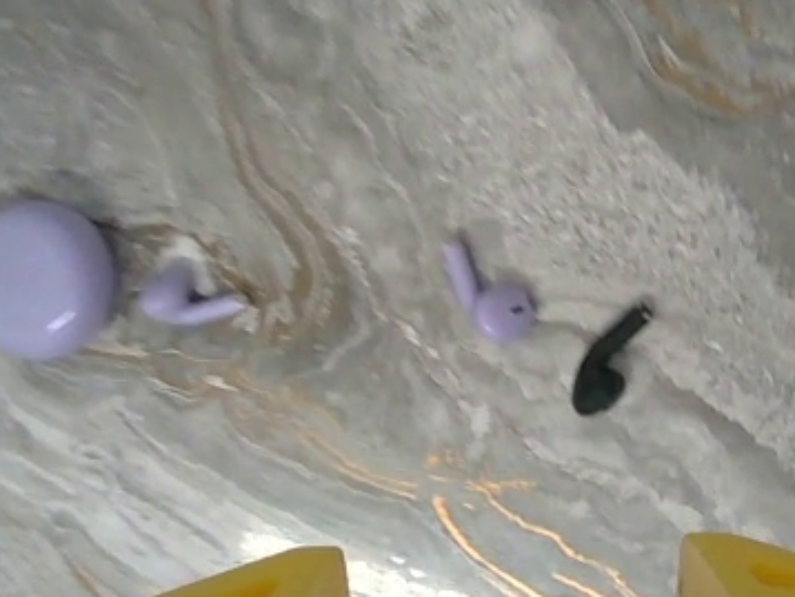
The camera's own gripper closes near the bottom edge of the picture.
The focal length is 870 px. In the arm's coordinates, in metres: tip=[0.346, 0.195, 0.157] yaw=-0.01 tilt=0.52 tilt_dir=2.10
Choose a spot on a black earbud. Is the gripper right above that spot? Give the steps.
Black earbud: at (600, 385)
Where the gripper would land: (660, 381)
Error right in the image ≈ -0.014 m
Error up in the image ≈ 0.001 m
Image right, in the arm's axes = (cos(yaw), sin(yaw)) = (cos(-0.01), sin(-0.01)) = (1.000, -0.010)
Image up, in the arm's axes = (-sin(yaw), cos(yaw)) = (0.010, 1.000)
Move = error right × image right + error up × image up = -0.014 × (1.000, -0.010) + 0.001 × (0.010, 1.000) = (-0.014, 0.001) m
Target = tip + move = (0.346, 0.195) + (-0.014, 0.001) = (0.332, 0.196) m
Length of the move = √((-0.014)² + 0.001²) = 0.014 m
Lined up (within 0.02 m)? 0.014 < 0.02, so yes
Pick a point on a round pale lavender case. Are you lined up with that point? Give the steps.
Round pale lavender case: at (38, 271)
Where the gripper would land: (660, 381)
Error right in the image ≈ -0.182 m
Error up in the image ≈ 0.032 m
Image right, in the arm's axes = (cos(yaw), sin(yaw)) = (cos(-0.01), sin(-0.01)) = (1.000, -0.010)
Image up, in the arm's axes = (-sin(yaw), cos(yaw)) = (0.010, 1.000)
Move = error right × image right + error up × image up = -0.182 × (1.000, -0.010) + 0.032 × (0.010, 1.000) = (-0.182, 0.034) m
Target = tip + move = (0.346, 0.195) + (-0.182, 0.034) = (0.164, 0.229) m
Length of the move = √((-0.182)² + 0.034²) = 0.185 m
Lined up (within 0.02 m)? 0.185 ≥ 0.02, so no
